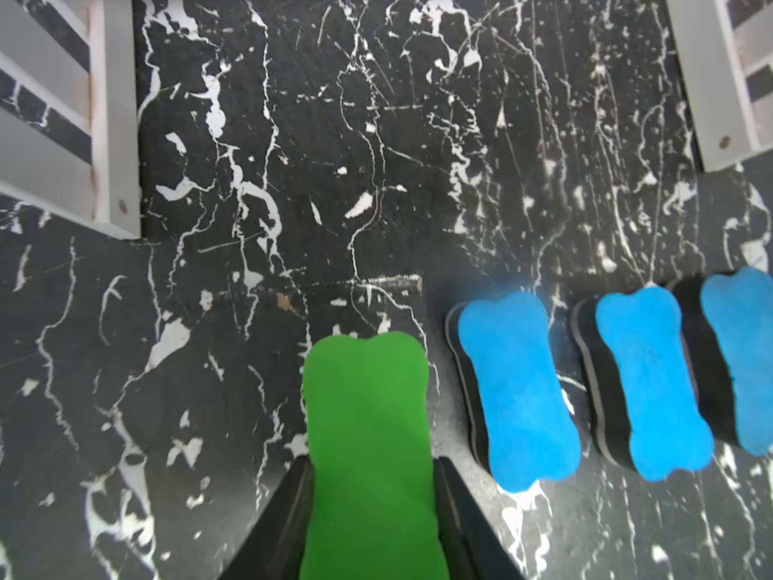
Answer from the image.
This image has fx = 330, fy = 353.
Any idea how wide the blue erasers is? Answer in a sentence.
Side to side, the width of the blue erasers is about 1.5in.
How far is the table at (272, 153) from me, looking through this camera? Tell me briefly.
The distance from the camera to the table is 5.9in.
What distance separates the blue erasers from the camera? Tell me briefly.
The blue erasers appear at a camera distance of 5.2in.
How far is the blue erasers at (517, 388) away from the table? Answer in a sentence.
The 3D distance between the blue erasers and the table comes to 5.6in.
